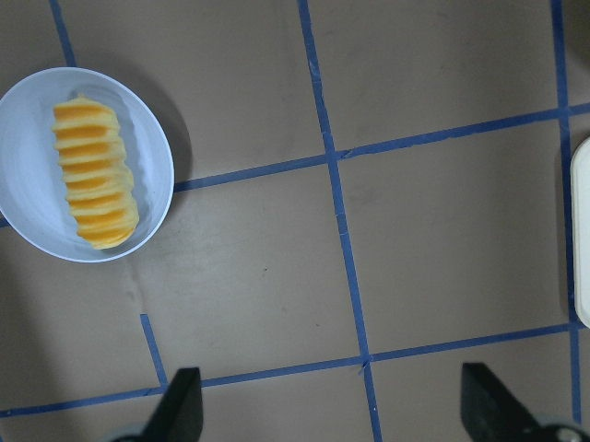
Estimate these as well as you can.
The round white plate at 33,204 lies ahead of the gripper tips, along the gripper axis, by 31.7cm.
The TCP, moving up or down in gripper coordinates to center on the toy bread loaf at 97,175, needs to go 7.3cm up.
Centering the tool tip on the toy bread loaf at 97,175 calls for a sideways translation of 21.1cm left.
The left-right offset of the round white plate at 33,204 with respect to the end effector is 30.3cm left.
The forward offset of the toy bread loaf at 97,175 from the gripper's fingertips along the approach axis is 27.4cm.
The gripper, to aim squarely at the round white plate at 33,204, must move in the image up.
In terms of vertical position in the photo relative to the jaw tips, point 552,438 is further down.
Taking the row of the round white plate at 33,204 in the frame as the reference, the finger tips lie below it.
